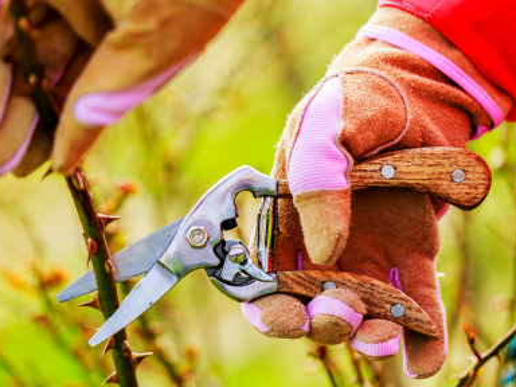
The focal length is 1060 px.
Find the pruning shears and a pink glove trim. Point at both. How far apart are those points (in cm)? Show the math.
Pruning shears: at (255, 280), depth ≈ 48.6 cm
Pink glove trim: at (441, 66), depth ≈ 50.4 cm
Gap across the image ≈ 13.4 cm
Depth gap = 50.4 - 48.6 = 1.8 cm
Total distance = sqrt(gap across the image^2 + depth gap^2) = sqrt(13.4^2 + 1.8^2) = 13.5 cm
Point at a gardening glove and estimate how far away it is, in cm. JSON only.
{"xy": [371, 218], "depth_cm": 50.3}
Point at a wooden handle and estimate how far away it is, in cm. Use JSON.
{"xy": [425, 174], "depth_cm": 48.5}
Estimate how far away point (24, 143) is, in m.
0.43
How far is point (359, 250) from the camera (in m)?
0.51
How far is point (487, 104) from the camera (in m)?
0.52
